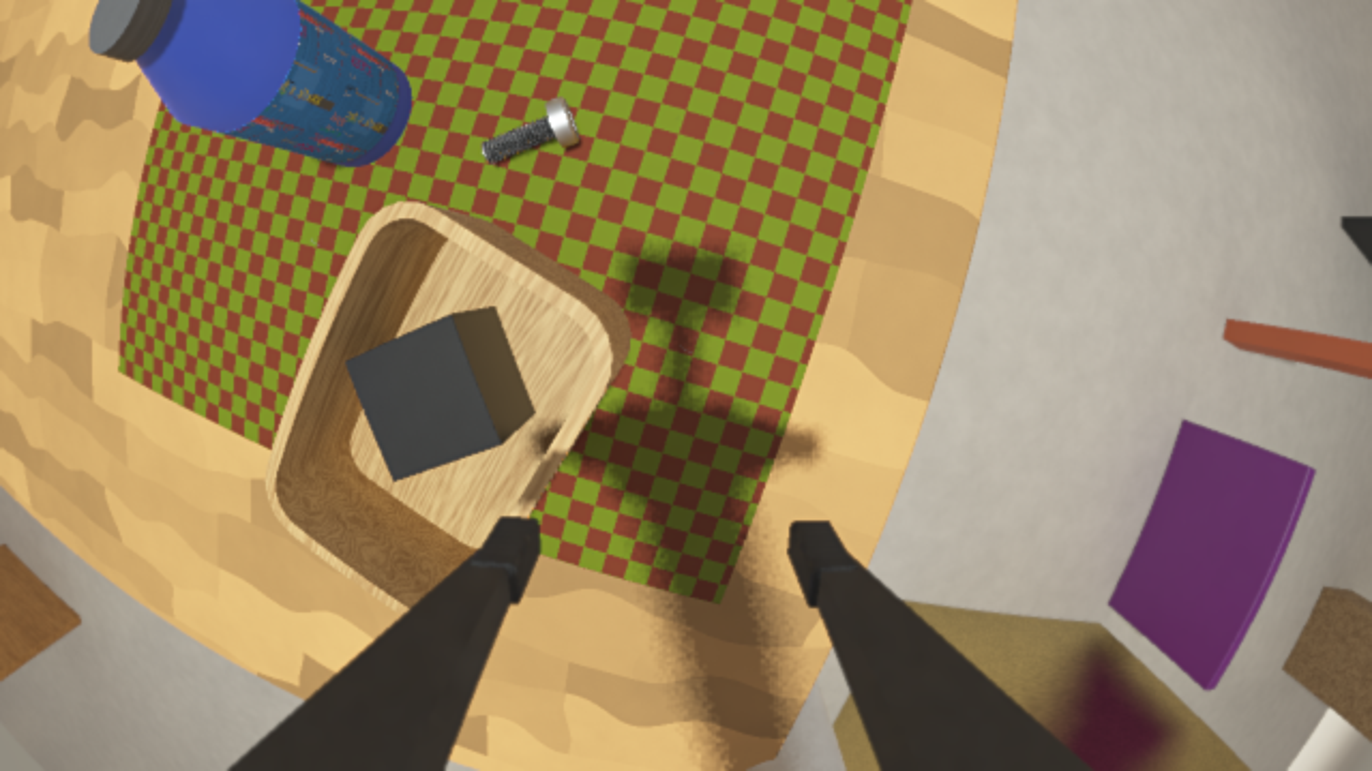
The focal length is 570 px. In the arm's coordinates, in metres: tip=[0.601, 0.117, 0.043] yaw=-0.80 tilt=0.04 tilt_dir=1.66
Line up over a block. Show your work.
Block: pixel (442, 392)
Spot straight below the gripper: (673, 411)
Error right in the image ≈ -0.089 m
Error up in the image ≈ 0.019 m
Image right, in the arm's axes = (cos(yaw), sin(yaw)) = (cos(-0.80), sin(-0.80)) = (0.697, -0.717)
Image up, in the arm's axes = (-sin(yaw), cos(yaw)) = (0.717, 0.697)
Move = error right · image right + error up · image up = -0.089 · (0.697, -0.717) + 0.019 · (0.717, 0.697) = (-0.048, 0.077) m
Target = tip + move = (0.601, 0.117) + (-0.048, 0.077) = (0.553, 0.194) m
Distance to move = √((-0.048)² + 0.077²) = 0.091 m
Lined up to begin with (within 0.02 m)? 0.091 ≥ 0.02, so no
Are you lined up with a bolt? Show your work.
Bolt: pixel (534, 133)
Spot straight below the gripper: (673, 411)
Error right in the image ≈ -0.063 m
Error up in the image ≈ 0.127 m
Image right, in the arm's axes = (cos(yaw), sin(yaw)) = (cos(-0.80), sin(-0.80)) = (0.697, -0.717)
Image up, in the arm's axes = (-sin(yaw), cos(yaw)) = (0.717, 0.697)
Move = error right · image right + error up · image up = -0.063 · (0.697, -0.717) + 0.127 · (0.717, 0.697) = (0.047, 0.134) m
Target = tip + move = (0.601, 0.117) + (0.047, 0.134) = (0.648, 0.251) m
Distance to move = √(0.047² + 0.134²) = 0.142 m
Lined up (within 0.02 m)? 0.142 ≥ 0.02, so no
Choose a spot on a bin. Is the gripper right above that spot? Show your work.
Bin: pixel (464, 497)
Spot straight below the gripper: (673, 411)
Error right in the image ≈ -0.107 m
Error up in the image ≈ -0.047 m
Image right, in the arm's axes = (cos(yaw), sin(yaw)) = (cos(-0.80), sin(-0.80)) = (0.697, -0.717)
Image up, in the arm's axes = (-sin(yaw), cos(yaw)) = (0.717, 0.697)
Move = error right · image right + error up · image up = -0.107 · (0.697, -0.717) + (-0.047) · (0.717, 0.697) = (-0.108, 0.044) m
Target = tip + move = (0.601, 0.117) + (-0.108, 0.044) = (0.493, 0.161) m
Distance to move = √((-0.108)² + 0.044²) = 0.117 m
Lined up (within 0.02 m)? 0.117 ≥ 0.02, so no
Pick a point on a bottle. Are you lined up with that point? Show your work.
Bottle: pixel (262, 73)
Spot straight below the gripper: (673, 411)
Error right in the image ≈ -0.138 m
Error up in the image ≈ 0.137 m
Image right, in the arm's axes = (cos(yaw), sin(yaw)) = (cos(-0.80), sin(-0.80)) = (0.697, -0.717)
Image up, in the arm's axes = (-sin(yaw), cos(yaw)) = (0.717, 0.697)
Move = error right · image right + error up · image up = -0.138 · (0.697, -0.717) + 0.137 · (0.717, 0.697) = (0.002, 0.194) m
Target = tip + move = (0.601, 0.117) + (0.002, 0.194) = (0.603, 0.311) m
Distance to move = √(0.002² + 0.194²) = 0.194 m
Lined up (within 0.02 m)? 0.194 ≥ 0.02, so no
